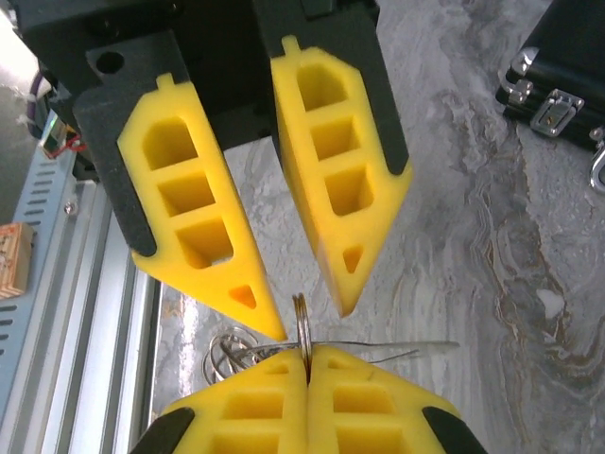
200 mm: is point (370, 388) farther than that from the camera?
No
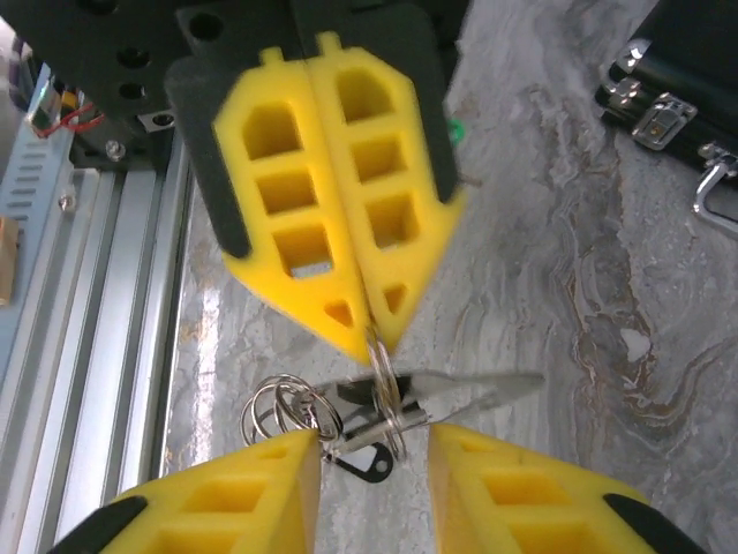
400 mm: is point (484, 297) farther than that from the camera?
No
